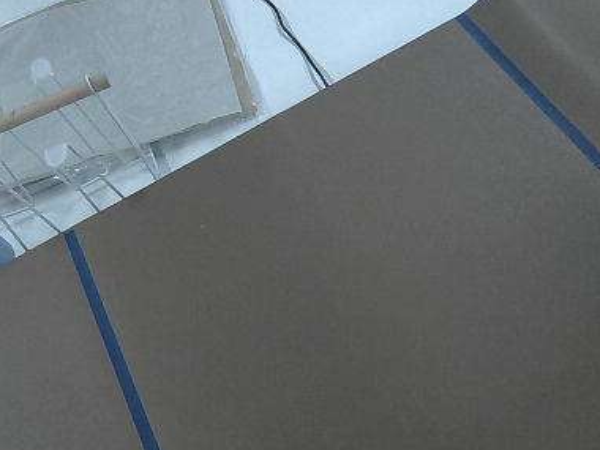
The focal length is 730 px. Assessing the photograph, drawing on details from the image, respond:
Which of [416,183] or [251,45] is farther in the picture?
[251,45]

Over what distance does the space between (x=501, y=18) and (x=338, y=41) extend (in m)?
0.213

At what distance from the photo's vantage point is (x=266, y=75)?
0.816 m

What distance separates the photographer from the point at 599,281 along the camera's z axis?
52.9cm

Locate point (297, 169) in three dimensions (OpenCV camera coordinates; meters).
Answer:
(-0.002, -0.047, 0.628)

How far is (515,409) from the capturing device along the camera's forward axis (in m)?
0.499

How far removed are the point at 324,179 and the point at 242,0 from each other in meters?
0.359

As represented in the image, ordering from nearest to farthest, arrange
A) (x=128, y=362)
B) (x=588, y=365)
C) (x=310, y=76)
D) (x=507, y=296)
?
(x=588, y=365), (x=507, y=296), (x=128, y=362), (x=310, y=76)

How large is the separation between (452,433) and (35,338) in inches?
13.35

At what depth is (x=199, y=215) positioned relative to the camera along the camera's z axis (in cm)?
62.6

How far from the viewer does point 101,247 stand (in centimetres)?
63.0

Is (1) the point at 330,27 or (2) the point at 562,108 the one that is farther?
(1) the point at 330,27

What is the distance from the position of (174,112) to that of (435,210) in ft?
1.150

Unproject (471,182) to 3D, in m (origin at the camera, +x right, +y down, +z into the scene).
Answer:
(0.137, -0.034, 0.588)

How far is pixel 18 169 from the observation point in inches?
30.49

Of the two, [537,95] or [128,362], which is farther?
[537,95]

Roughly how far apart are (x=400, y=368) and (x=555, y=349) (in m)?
0.108

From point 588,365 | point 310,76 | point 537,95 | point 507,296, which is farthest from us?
point 310,76

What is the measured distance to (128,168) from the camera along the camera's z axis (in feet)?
2.567

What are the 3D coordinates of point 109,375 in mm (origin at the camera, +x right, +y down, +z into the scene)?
(-148, 117, 573)

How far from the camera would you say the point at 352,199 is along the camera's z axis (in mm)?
603

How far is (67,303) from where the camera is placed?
0.611 m

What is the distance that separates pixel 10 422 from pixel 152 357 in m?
0.121
